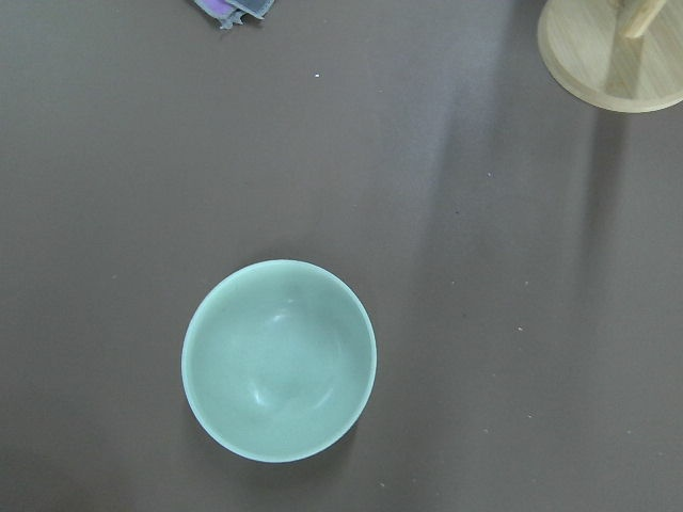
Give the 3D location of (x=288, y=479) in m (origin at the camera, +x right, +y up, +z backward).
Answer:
(-0.040, -0.168, -0.367)

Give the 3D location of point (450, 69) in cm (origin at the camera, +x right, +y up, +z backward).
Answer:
(9.8, 16.8, -44.8)

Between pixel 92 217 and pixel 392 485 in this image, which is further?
pixel 92 217

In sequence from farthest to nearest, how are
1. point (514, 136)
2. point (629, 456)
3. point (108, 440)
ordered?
1. point (514, 136)
2. point (108, 440)
3. point (629, 456)

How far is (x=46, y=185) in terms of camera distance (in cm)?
45.1

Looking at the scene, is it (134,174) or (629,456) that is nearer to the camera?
(629,456)

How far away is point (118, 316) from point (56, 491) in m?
0.14

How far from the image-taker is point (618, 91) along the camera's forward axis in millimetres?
420

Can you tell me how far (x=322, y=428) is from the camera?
1.132 ft

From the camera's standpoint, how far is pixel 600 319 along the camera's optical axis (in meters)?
0.38

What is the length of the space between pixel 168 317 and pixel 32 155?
21.2 centimetres

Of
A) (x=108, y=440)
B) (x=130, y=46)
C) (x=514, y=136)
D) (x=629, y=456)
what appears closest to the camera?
(x=629, y=456)

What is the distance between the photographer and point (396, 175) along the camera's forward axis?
425 millimetres

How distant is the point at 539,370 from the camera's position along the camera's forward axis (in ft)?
1.23

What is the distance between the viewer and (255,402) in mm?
376

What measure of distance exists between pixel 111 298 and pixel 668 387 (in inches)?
17.44

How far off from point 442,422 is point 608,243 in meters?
0.20

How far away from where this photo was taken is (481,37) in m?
0.45

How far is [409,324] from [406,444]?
0.09 metres

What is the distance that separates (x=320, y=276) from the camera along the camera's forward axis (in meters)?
0.36

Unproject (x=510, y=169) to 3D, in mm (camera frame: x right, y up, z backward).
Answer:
(142, 72, -418)

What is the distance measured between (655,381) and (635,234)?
11.4 cm

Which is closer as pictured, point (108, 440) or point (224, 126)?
point (108, 440)
